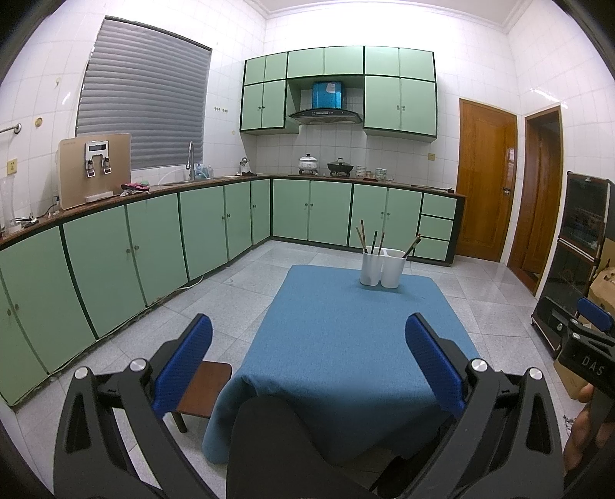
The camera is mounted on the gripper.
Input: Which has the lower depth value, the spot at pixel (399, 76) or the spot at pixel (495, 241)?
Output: the spot at pixel (399, 76)
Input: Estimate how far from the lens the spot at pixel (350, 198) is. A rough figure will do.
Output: 2.4 metres
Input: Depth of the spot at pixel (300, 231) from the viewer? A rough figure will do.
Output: 2.7 metres
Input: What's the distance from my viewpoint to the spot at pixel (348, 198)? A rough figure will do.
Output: 2.4 metres
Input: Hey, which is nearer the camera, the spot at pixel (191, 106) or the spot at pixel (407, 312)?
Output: the spot at pixel (407, 312)
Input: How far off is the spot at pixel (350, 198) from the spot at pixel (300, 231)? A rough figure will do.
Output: 0.7 metres
